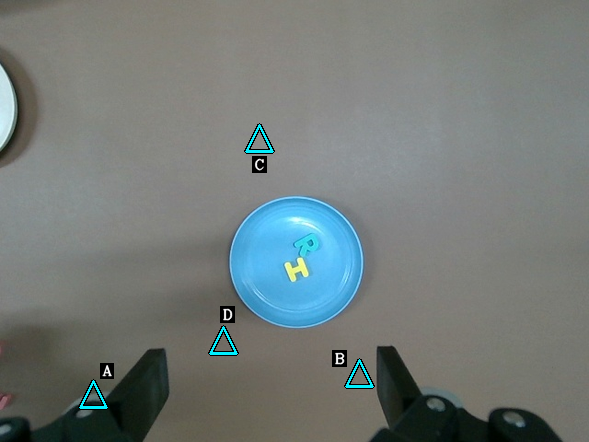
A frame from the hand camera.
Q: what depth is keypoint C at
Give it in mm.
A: 538
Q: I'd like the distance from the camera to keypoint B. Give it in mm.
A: 562
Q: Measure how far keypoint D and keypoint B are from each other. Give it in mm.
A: 222
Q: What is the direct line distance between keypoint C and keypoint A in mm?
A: 499
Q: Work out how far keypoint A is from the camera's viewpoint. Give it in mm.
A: 582
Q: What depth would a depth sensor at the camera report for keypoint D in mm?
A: 566
